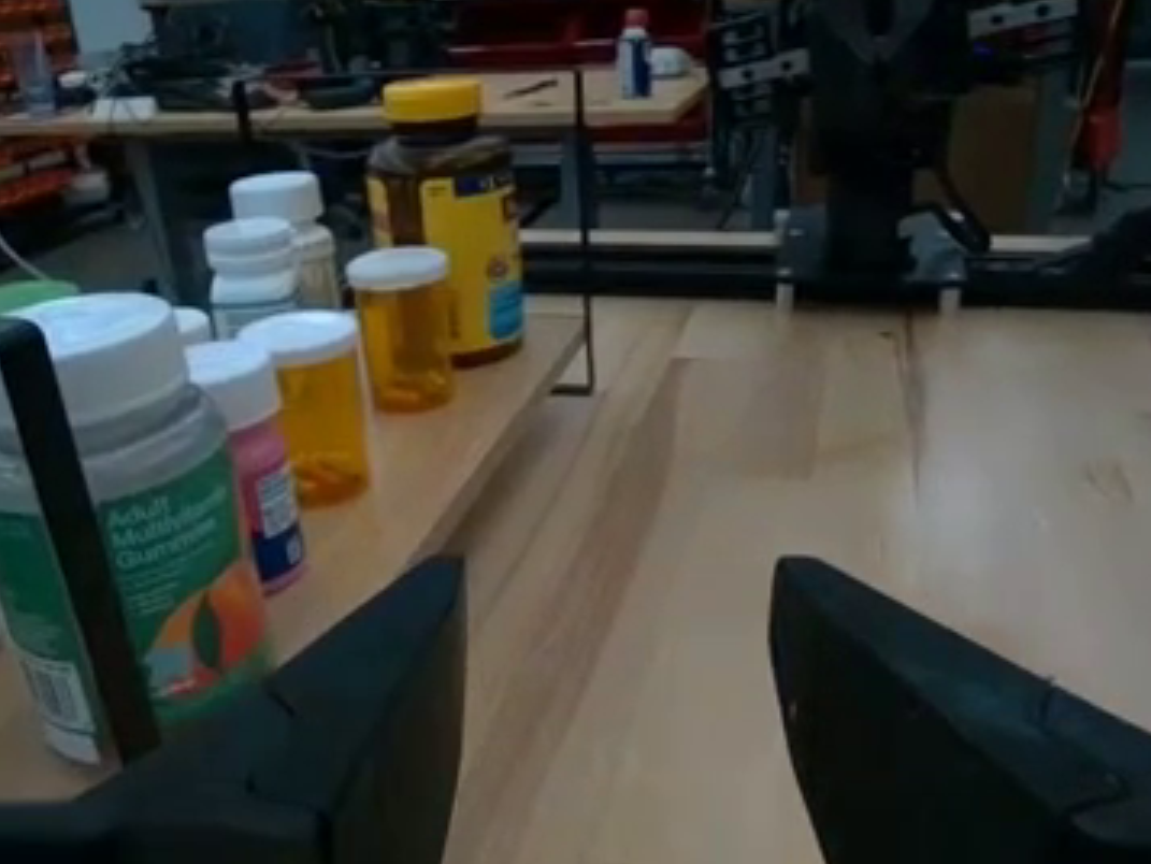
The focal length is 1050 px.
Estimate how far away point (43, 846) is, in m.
0.035
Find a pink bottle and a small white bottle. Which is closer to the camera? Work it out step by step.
Pink bottle: pixel (230, 362), depth ≈ 33.0 cm
Small white bottle: pixel (253, 256), depth ≈ 46.8 cm
Comparison: 33.0 < 46.8
Closer to the camera: pink bottle
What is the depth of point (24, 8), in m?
4.022
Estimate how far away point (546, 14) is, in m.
4.280
